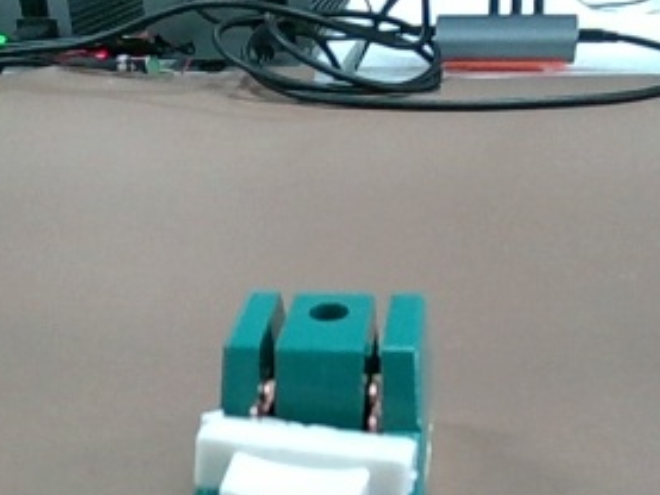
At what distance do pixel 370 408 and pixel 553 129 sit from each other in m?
0.33

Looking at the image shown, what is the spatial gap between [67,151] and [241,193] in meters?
0.13

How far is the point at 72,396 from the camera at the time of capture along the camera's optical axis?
0.868 feet

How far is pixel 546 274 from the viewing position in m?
0.33

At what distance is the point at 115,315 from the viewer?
1.025 ft

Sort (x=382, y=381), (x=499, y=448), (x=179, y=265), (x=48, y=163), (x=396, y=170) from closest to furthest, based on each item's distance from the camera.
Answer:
(x=382, y=381) → (x=499, y=448) → (x=179, y=265) → (x=396, y=170) → (x=48, y=163)

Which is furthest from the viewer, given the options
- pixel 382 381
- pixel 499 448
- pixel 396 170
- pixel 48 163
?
pixel 48 163

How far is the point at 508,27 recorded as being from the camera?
2.096ft

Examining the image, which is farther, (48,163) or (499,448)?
(48,163)

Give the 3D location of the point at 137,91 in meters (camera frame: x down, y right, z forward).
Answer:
(-0.098, -0.123, 0.607)

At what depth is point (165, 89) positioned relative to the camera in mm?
611

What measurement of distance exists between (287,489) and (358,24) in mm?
534

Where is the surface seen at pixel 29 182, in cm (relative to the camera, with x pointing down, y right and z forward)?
(-3.1, -14.4, 44.8)

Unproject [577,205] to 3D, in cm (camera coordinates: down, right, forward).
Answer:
(-1.6, 10.3, 39.2)

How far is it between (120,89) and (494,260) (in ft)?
1.16

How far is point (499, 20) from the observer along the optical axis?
644 mm

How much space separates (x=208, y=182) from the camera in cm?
43.7

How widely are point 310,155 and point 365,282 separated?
0.502 feet

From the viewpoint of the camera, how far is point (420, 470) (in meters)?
0.18

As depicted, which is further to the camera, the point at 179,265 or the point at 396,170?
the point at 396,170

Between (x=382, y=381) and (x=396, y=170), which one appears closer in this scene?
(x=382, y=381)

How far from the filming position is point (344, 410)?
0.609 ft

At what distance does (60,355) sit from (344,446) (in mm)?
157
